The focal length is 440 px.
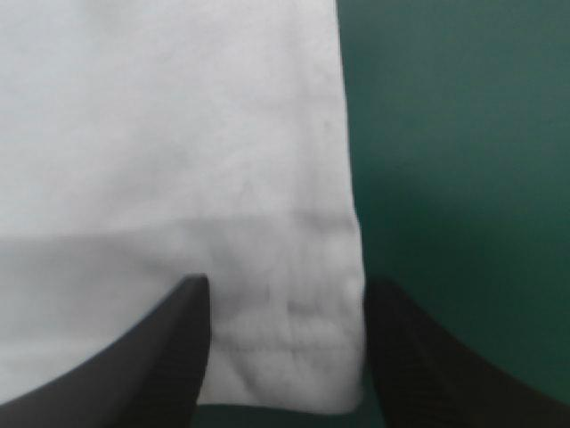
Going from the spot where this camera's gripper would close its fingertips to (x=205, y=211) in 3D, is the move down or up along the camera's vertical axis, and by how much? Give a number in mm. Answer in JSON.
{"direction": "up", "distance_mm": 27}

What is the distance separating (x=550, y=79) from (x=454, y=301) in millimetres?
62

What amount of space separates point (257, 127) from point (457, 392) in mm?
71

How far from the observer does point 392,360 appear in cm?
9.8

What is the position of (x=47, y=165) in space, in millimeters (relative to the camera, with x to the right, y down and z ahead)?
(-61, -7, 115)

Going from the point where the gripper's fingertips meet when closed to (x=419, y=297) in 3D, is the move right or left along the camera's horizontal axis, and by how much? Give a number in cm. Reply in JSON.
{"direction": "right", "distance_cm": 3.6}

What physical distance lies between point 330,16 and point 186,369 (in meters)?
0.087

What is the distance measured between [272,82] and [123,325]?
79mm

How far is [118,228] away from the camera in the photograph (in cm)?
11.7

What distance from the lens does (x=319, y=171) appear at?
0.113 meters

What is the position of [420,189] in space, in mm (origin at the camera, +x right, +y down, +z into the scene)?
(36, -1, 116)

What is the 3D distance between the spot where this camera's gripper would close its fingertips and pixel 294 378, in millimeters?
20

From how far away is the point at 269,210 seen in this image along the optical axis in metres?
0.115

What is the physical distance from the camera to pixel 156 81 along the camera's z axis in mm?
109

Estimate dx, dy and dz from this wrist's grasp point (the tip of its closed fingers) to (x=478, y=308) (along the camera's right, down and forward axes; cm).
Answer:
(5.3, 0.0, 0.1)

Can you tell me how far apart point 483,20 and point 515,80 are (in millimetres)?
17

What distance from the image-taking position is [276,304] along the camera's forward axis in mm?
122

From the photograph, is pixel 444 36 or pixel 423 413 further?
pixel 444 36

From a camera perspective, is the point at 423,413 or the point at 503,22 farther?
the point at 503,22

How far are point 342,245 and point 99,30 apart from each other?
0.081 m

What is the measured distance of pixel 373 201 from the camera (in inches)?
4.61

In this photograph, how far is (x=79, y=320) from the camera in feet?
0.409

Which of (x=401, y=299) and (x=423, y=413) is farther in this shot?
(x=401, y=299)

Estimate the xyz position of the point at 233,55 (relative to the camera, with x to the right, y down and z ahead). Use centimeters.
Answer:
(-1.2, -3.3, 10.6)

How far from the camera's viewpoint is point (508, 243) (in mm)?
118
